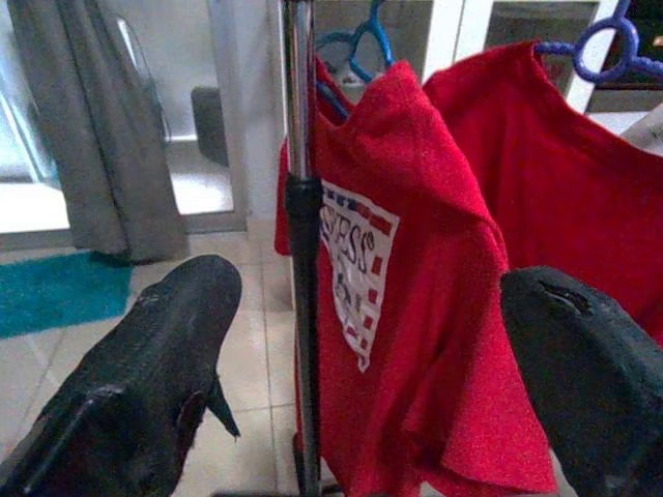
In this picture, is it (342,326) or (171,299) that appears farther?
(342,326)

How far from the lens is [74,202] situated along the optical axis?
3.657 feet

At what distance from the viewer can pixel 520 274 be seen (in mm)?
92

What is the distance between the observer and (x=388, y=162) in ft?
0.891

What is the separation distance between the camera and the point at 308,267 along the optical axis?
16.36 inches

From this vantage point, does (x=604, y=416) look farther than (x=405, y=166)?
No

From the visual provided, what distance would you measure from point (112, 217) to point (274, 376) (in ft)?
2.038

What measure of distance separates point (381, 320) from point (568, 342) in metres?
0.306

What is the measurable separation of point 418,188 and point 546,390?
195mm

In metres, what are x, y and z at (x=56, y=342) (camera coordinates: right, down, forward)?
(-0.699, 0.233, 1.052)

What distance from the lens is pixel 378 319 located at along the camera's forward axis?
38.2cm

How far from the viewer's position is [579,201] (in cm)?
32.5

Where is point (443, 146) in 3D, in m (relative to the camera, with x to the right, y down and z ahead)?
(0.064, -0.060, 0.244)

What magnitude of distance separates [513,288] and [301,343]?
0.418 meters

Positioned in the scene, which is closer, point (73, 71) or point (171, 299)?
point (171, 299)

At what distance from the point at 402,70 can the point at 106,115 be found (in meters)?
0.992

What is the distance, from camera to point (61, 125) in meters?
0.998

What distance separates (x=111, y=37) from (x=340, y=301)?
2.966 feet

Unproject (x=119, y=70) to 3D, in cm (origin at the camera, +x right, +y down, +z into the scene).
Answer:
(-50.6, -42.4, 98.4)

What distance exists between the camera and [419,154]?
0.827 ft

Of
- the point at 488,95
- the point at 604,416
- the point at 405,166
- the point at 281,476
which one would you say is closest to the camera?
the point at 604,416

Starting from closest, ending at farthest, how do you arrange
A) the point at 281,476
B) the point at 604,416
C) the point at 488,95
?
the point at 604,416
the point at 488,95
the point at 281,476

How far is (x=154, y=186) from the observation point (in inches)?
45.37
